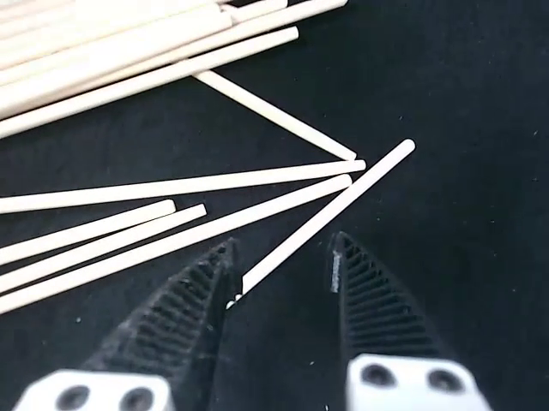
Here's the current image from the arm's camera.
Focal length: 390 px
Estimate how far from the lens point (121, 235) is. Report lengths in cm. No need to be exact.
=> approx. 15 centimeters
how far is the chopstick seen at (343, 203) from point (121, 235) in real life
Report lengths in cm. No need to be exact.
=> approx. 9 centimeters
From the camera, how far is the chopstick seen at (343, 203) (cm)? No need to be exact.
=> approx. 16 centimeters
